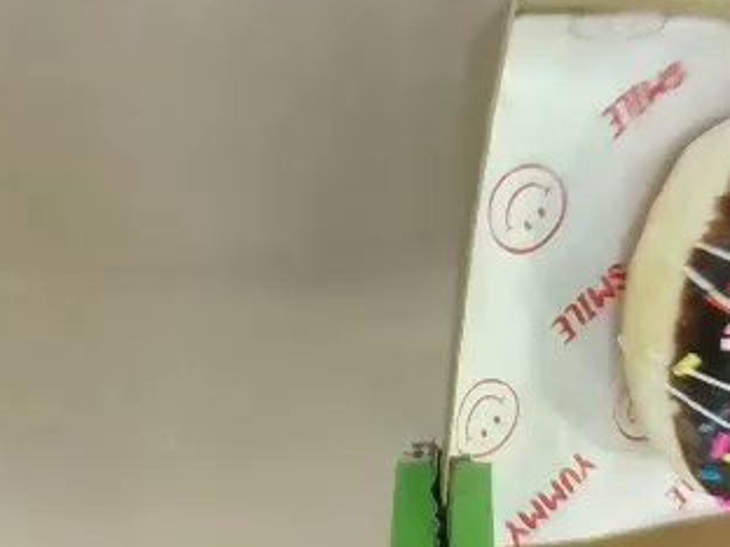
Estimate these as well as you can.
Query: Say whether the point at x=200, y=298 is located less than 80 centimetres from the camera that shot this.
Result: Yes
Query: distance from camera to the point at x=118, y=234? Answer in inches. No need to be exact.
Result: 12 inches
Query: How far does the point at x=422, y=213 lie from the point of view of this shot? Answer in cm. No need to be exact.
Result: 30 centimetres
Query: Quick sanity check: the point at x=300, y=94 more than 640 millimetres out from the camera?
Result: No
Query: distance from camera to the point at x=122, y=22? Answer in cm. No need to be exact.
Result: 27 centimetres
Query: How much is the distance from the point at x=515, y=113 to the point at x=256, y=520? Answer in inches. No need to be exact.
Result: 10 inches
